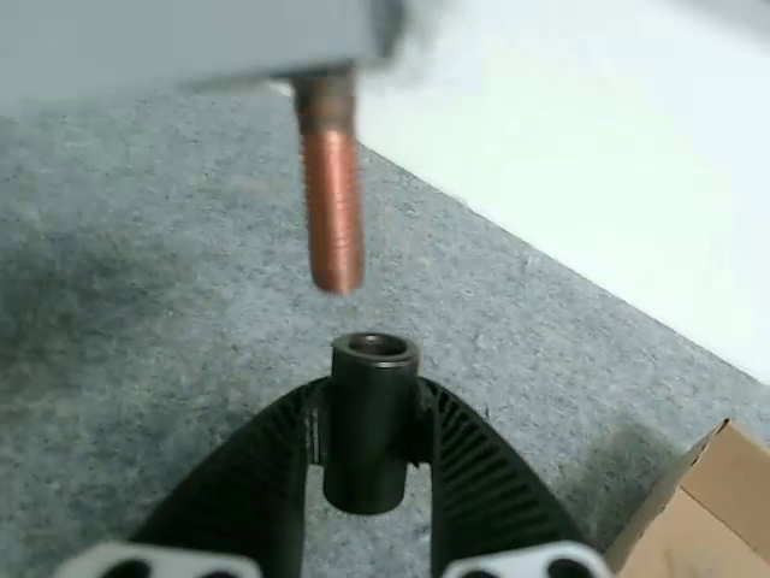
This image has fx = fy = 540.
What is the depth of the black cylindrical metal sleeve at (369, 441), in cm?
11.6
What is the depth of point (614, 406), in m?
0.333
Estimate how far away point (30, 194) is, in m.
0.301
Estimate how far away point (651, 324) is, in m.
0.425
